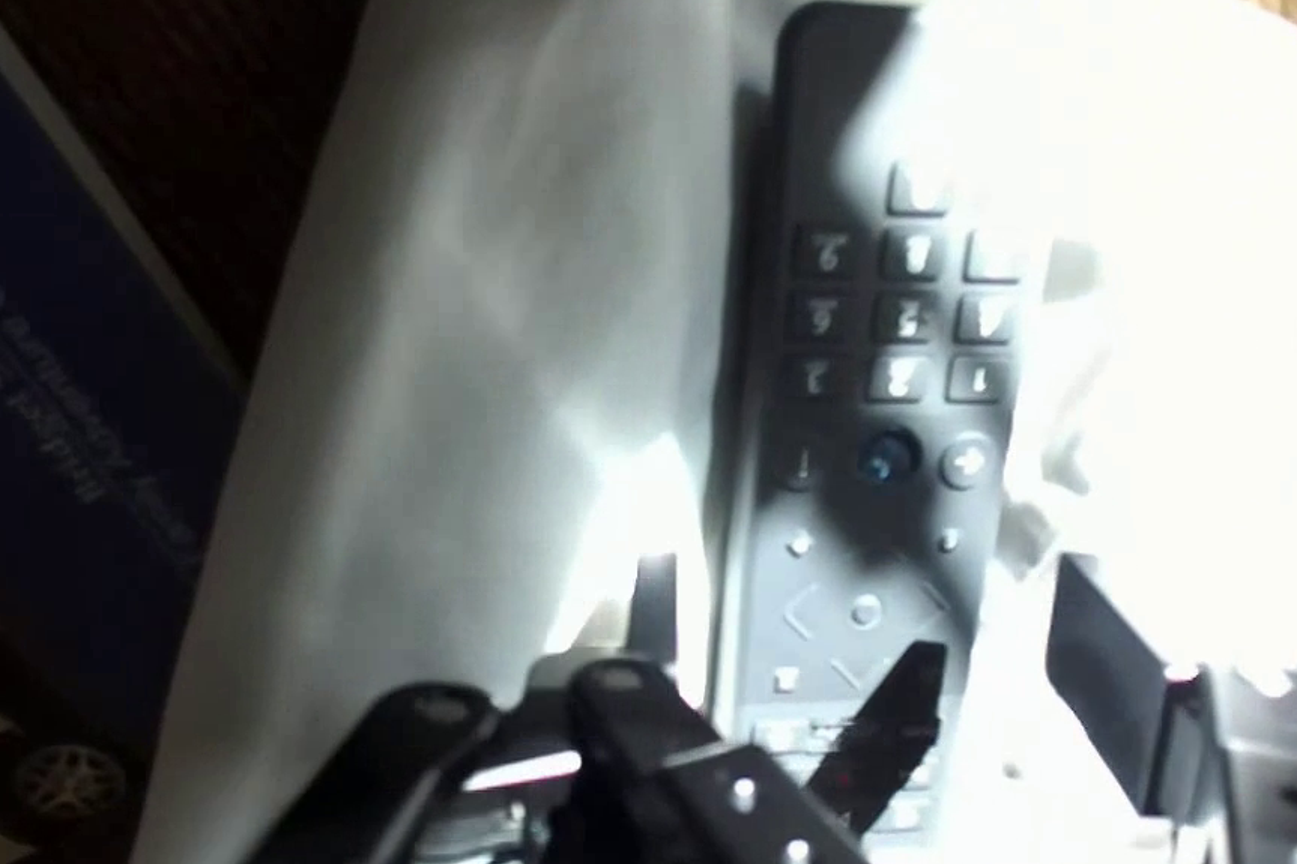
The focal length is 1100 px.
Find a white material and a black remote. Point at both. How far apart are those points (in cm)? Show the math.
White material: pixel (471, 453), depth ≈ 15.4 cm
Black remote: pixel (891, 287), depth ≈ 16.6 cm
Offset across the image ≈ 6.6 cm
Depth offset = 16.6 − 15.4 = 1.2 cm
Total distance = √(offset across the image² + depth offset²) = √(6.6² + 1.2²) = 6.7 cm
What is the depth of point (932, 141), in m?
0.160
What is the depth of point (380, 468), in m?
0.150
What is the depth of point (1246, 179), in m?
0.175
